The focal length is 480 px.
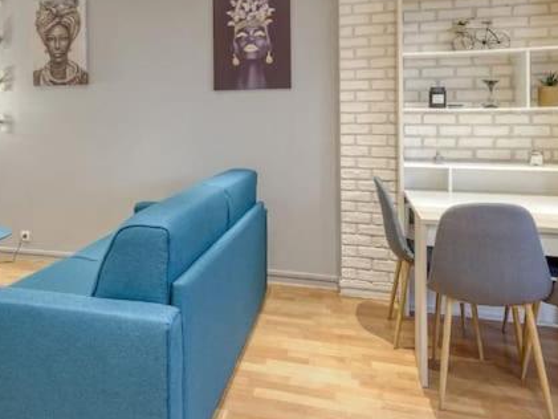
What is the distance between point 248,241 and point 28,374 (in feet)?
4.48

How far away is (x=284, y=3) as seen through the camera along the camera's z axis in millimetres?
3434

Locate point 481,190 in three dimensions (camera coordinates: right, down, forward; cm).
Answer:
(128, -18, 346)

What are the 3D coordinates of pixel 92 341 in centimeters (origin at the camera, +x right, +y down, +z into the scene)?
(-64, 42, 164)

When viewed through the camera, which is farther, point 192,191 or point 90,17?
point 90,17

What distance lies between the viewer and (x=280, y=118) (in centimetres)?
364

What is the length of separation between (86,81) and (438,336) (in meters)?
3.15

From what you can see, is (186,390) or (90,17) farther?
(90,17)

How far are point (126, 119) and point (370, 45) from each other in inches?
79.2

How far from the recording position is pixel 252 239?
2.92 metres

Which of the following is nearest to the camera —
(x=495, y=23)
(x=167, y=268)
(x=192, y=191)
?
(x=167, y=268)

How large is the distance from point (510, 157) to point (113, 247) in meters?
2.76

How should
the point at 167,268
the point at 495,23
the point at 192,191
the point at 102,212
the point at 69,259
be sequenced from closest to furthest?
the point at 167,268
the point at 192,191
the point at 69,259
the point at 495,23
the point at 102,212

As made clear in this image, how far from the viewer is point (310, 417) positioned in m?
2.34

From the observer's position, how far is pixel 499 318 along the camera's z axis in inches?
141

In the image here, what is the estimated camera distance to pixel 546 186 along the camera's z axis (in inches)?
136

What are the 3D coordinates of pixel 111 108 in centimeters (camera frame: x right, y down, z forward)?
(-144, -87, 381)

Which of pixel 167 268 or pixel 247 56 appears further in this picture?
pixel 247 56

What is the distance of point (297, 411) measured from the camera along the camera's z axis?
7.77 feet

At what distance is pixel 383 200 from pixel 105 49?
254cm

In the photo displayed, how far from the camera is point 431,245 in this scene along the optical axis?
2.96 m

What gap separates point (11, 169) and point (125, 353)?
3.18m

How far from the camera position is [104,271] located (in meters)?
1.75
